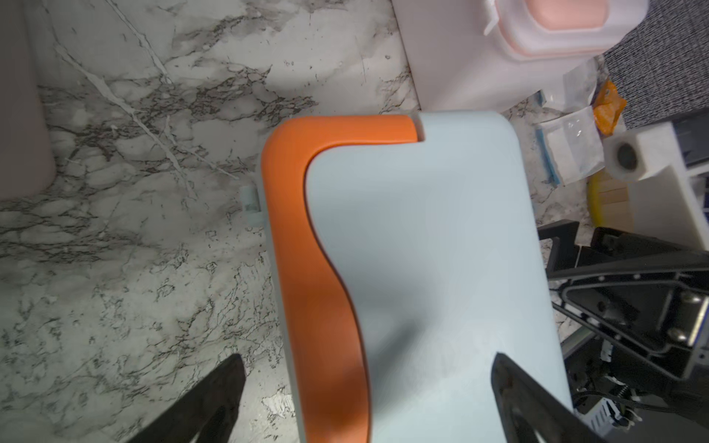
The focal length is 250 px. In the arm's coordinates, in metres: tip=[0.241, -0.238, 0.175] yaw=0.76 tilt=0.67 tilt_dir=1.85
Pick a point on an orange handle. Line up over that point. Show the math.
Orange handle: at (307, 249)
Going straight down, the gripper lands at: (350, 351)
Offset right in the picture ≈ -0.019 m
Offset up in the picture ≈ 0.041 m
Picture right, in the arm's axes = (cos(yaw), sin(yaw)) = (cos(0.76), sin(0.76)) = (0.725, 0.689)
Picture up, in the arm's axes = (-sin(yaw), cos(yaw)) = (-0.689, 0.725)
Move = offset right × picture right + offset up × picture up = -0.019 × (0.725, 0.689) + 0.041 × (-0.689, 0.725) = (-0.042, 0.017) m
Target = tip + move = (0.241, -0.238) + (-0.042, 0.017) = (0.199, -0.221) m
Distance to move = √((-0.042)² + 0.017²) = 0.045 m
Lined up before moving (within 0.02 m)? 0.045 ≥ 0.02, so no
